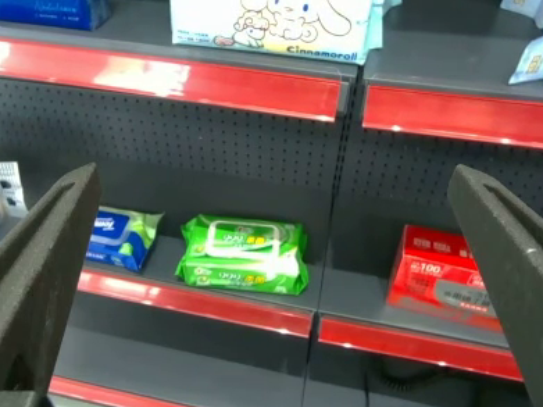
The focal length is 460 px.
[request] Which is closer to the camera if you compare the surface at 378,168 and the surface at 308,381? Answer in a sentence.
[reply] That's the surface at 378,168.
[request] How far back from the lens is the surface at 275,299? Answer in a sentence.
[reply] It's about 72.4 cm away.
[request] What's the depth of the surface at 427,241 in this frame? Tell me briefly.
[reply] Roughly 69.0 cm from the viewpoint.
